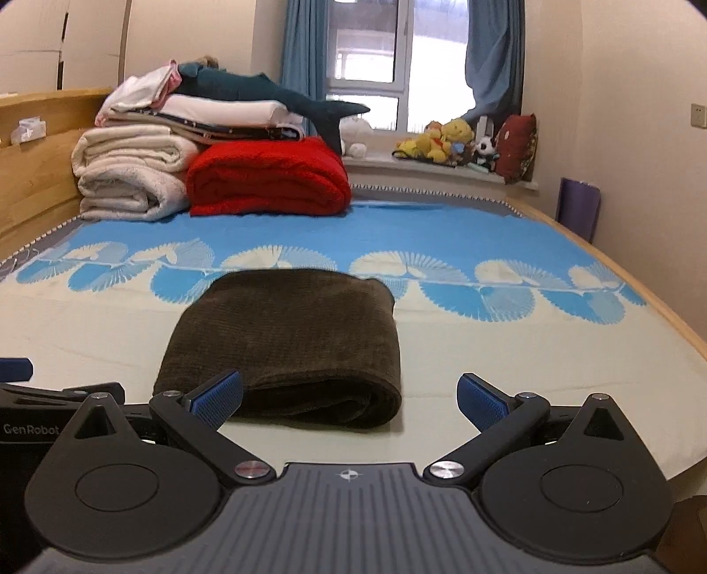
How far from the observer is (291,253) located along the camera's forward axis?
2.681ft

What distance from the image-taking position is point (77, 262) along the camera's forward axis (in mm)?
714

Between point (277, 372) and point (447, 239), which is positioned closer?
point (277, 372)

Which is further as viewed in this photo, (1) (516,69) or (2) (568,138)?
(1) (516,69)

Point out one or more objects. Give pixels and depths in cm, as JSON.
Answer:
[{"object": "purple bin", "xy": [579, 208], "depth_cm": 121.7}]

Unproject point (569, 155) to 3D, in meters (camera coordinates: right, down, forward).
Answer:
(1.143, -0.740, 1.344)

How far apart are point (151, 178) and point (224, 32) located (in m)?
0.912

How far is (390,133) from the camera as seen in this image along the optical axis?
214.1cm

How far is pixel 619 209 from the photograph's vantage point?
106.5cm

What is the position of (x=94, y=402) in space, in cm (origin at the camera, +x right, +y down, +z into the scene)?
(-7.2, 2.9, 6.8)

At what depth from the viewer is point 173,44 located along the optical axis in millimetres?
1156

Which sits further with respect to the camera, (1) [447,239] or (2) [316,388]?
(1) [447,239]

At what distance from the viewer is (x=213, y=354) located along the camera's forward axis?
1.232 ft

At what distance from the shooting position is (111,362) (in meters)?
0.414

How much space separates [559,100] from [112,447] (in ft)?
6.330

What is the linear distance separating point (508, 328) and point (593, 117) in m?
1.450

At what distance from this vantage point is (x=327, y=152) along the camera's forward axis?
1123mm

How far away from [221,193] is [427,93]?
5.838ft
